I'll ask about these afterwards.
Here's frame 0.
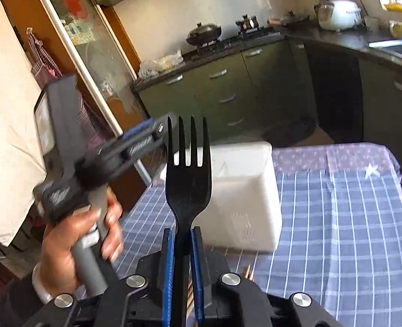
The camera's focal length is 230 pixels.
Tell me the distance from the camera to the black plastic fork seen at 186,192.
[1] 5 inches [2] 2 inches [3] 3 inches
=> 1
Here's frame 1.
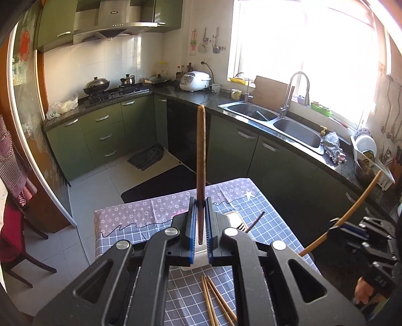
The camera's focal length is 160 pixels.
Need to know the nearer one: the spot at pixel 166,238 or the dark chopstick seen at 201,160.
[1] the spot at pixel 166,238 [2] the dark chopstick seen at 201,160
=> 1
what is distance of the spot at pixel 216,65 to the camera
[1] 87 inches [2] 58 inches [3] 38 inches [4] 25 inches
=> 2
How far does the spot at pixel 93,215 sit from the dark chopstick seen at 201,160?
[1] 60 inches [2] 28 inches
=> 1
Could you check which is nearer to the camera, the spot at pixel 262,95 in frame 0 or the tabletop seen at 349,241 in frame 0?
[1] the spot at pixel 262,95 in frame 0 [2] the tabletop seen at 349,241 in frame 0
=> 2
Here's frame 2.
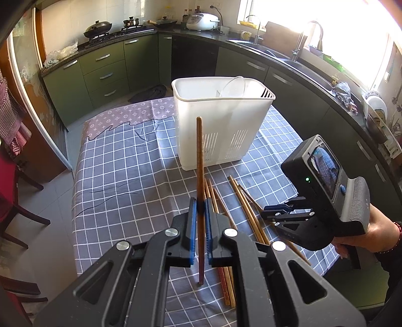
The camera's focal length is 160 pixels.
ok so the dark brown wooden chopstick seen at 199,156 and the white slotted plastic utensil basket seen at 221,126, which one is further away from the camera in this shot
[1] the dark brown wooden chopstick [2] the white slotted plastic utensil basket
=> 2
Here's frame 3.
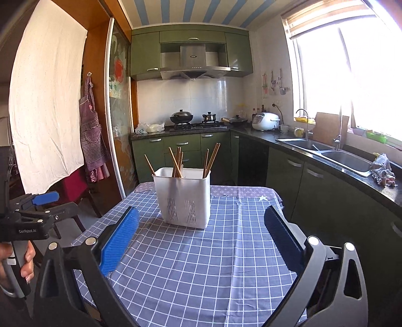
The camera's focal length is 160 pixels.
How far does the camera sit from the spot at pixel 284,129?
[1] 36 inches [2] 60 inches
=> 2
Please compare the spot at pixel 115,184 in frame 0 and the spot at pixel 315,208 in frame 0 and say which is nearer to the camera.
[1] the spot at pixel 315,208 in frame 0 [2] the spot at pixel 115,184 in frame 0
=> 1
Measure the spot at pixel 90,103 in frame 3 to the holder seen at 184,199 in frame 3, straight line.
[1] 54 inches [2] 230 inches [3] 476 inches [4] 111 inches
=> 1
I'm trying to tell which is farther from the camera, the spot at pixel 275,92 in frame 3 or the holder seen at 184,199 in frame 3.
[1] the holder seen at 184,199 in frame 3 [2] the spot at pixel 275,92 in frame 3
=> 2
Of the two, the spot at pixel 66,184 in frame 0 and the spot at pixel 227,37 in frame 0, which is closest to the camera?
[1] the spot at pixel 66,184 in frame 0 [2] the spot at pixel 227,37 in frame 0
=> 1
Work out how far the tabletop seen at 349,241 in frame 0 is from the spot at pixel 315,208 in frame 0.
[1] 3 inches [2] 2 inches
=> 1
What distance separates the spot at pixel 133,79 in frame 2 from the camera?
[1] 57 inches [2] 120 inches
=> 1
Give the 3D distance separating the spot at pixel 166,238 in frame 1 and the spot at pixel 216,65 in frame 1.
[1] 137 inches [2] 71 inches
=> 2
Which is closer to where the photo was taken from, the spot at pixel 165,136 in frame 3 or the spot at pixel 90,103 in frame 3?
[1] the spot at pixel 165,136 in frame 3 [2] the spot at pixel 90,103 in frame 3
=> 2
